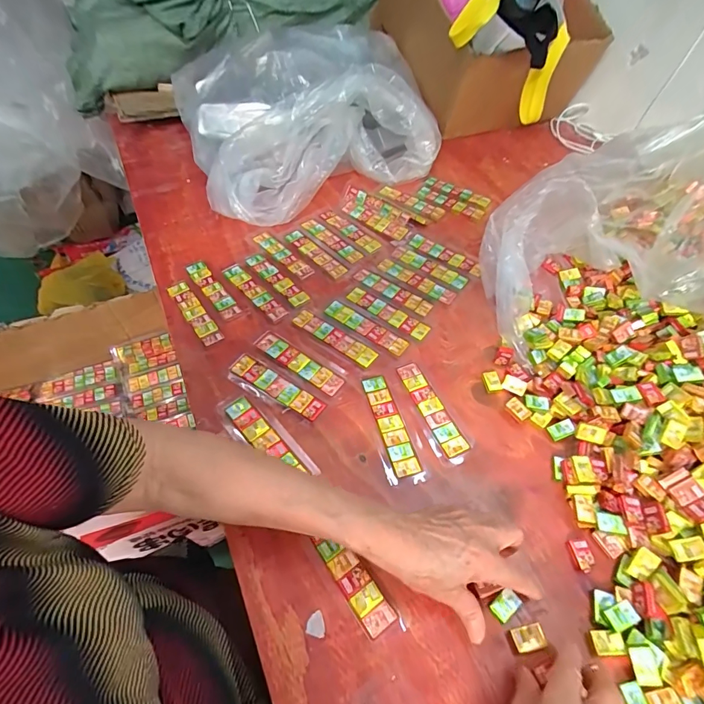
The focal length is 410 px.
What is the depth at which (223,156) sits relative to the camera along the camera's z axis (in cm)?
62.0

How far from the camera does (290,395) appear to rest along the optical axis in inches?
17.93

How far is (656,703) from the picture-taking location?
0.308 meters

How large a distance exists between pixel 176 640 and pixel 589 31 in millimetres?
1053

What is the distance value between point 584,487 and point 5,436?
17.96 inches

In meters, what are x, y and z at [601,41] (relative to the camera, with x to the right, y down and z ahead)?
(0.455, -0.564, 0.739)

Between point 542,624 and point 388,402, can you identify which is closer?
point 542,624

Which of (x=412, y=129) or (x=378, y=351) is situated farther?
(x=412, y=129)

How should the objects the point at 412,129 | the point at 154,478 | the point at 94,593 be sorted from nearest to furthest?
the point at 94,593 < the point at 154,478 < the point at 412,129

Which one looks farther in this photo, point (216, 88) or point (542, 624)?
point (216, 88)

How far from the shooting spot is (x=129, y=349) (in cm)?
76.7

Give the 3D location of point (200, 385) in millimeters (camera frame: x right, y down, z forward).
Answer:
(-176, 39, 472)

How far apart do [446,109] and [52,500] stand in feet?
2.883

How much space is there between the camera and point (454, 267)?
598 mm

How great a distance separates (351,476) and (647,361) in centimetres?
35.6

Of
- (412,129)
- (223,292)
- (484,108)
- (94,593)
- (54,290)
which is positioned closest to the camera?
(94,593)

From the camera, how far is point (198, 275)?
1.846 ft

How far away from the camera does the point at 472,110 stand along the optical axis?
80.2 cm

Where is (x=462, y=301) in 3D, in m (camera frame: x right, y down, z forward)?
(0.152, -0.069, 0.559)

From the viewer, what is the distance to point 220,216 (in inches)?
25.74

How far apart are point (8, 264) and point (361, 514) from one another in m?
1.624

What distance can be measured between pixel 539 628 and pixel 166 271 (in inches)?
22.93

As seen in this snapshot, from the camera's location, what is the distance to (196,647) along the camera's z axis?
35.8 centimetres
